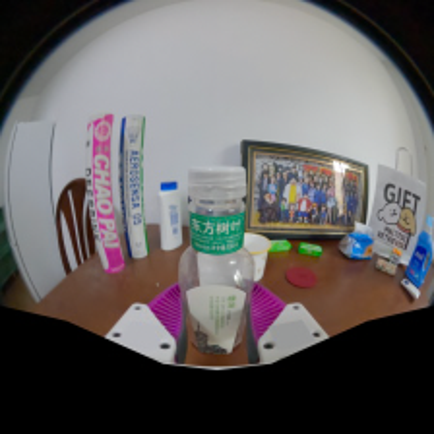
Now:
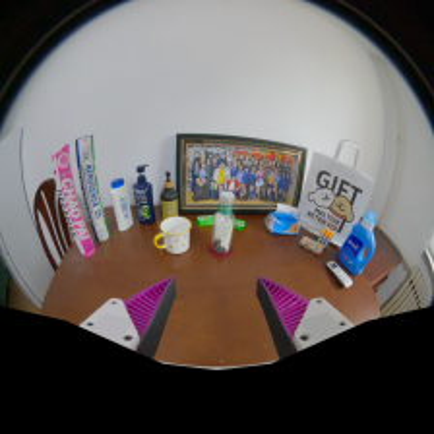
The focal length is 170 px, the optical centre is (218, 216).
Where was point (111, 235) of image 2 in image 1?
[150, 253]
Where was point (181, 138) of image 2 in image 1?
[247, 146]
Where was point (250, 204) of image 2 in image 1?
[322, 228]
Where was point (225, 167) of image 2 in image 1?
[296, 183]
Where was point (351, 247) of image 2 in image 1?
[418, 258]
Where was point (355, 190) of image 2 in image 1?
[415, 199]
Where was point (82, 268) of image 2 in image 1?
[100, 285]
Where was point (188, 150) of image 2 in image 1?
[256, 161]
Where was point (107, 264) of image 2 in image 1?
[139, 287]
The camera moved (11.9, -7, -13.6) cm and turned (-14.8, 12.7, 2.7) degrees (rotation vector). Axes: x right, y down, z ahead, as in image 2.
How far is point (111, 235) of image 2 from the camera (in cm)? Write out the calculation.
Match in image 1: (150, 253)
Lens distortion: too large to triangulate
Depth: about 56.2 cm
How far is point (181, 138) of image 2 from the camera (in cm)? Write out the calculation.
Match in image 1: (247, 146)
Lens distortion: too large to triangulate
Depth: about 60.3 cm
